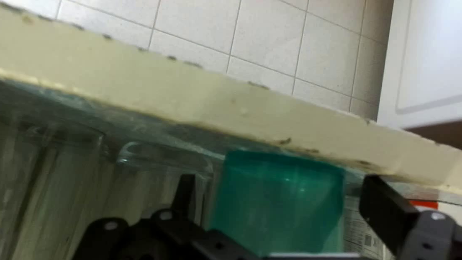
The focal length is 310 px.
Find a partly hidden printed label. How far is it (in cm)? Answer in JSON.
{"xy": [458, 211], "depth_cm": 21.5}
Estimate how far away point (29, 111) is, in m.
0.155
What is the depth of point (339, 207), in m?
0.145
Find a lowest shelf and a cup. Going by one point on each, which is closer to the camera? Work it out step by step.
Lowest shelf: pixel (183, 94), depth ≈ 10.6 cm
Cup: pixel (281, 209), depth ≈ 13.6 cm
Comparison: 10.6 < 13.6
Closer: lowest shelf
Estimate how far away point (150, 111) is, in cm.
10.3
